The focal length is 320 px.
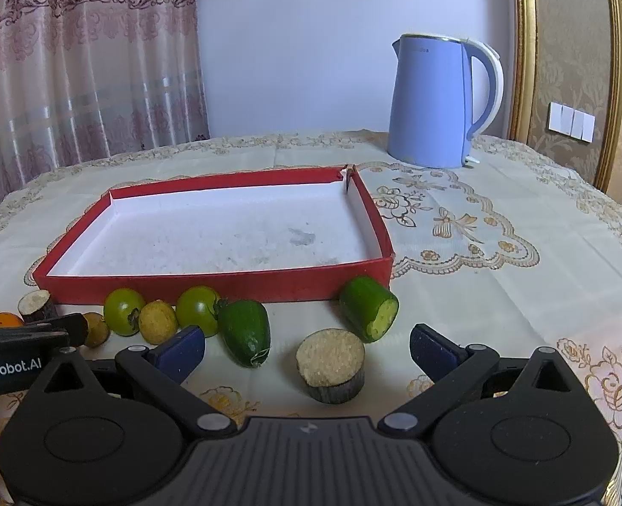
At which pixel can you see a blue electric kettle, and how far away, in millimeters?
(438, 100), 441 millimeters

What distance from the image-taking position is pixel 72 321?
138mm

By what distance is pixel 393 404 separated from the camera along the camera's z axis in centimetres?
16.0

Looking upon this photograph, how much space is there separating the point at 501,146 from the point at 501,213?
1.398 ft

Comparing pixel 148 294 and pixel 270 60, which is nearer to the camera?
pixel 148 294

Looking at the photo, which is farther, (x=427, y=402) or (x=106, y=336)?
(x=106, y=336)

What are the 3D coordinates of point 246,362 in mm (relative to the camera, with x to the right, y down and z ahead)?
(-38, 65, 178)

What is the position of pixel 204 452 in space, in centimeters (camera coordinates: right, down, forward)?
(-1.9, 3.5, 4.6)

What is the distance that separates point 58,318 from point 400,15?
45.67 inches

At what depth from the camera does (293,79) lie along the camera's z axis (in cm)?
108.1

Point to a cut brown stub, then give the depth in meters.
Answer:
(331,364), 0.149 meters

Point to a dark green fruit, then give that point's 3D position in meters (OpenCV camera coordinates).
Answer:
[244,336], at (-0.039, 0.049, 0.179)

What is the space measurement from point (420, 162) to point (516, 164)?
246mm

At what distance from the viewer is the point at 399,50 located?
45.2 centimetres

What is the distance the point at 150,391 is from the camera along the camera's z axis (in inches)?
2.52

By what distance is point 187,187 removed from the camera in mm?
364

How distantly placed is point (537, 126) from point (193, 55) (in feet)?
4.381

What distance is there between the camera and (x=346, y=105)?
108.1 cm

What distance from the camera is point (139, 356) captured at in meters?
0.080

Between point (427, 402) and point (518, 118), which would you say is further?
point (518, 118)
